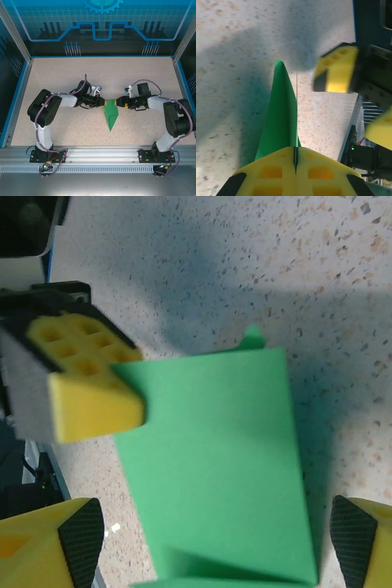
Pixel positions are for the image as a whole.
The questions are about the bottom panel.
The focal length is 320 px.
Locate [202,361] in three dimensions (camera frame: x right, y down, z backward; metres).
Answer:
(0.003, -0.011, -0.118)

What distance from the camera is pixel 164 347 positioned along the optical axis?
0.792ft

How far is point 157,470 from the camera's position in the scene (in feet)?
0.489

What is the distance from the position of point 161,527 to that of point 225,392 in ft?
0.276

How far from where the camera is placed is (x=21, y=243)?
14.5 centimetres

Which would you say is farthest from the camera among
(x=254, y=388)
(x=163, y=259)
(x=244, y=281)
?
(x=163, y=259)

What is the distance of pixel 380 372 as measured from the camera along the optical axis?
11.1cm

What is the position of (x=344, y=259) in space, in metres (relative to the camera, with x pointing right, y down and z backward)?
(0.059, -0.053, -0.124)

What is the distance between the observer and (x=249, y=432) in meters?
0.117

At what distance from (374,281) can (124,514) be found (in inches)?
10.58

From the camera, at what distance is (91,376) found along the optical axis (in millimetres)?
135

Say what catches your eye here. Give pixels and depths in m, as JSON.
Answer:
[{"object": "paper", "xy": [219, 474], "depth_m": 0.130}]

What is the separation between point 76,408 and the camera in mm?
133

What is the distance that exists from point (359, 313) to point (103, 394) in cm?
10.6

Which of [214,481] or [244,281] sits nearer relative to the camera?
[214,481]

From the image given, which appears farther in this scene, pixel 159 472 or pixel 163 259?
pixel 163 259

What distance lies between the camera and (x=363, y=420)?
11.6 cm

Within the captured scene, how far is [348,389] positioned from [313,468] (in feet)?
0.120
